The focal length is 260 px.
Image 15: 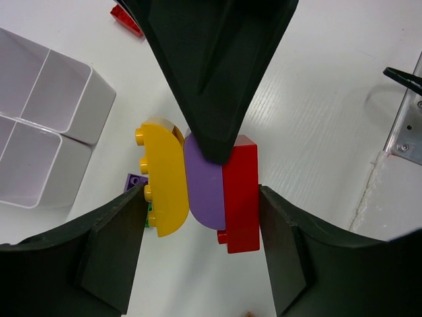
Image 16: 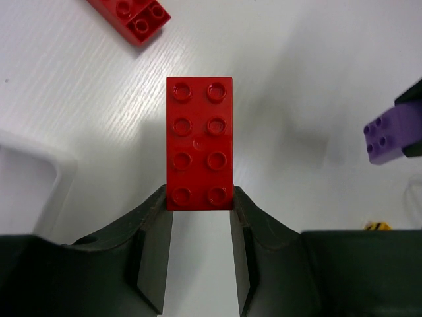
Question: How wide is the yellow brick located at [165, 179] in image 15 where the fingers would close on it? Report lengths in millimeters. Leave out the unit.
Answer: 19

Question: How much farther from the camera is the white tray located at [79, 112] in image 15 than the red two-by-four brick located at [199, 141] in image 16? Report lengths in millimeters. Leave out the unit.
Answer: 200

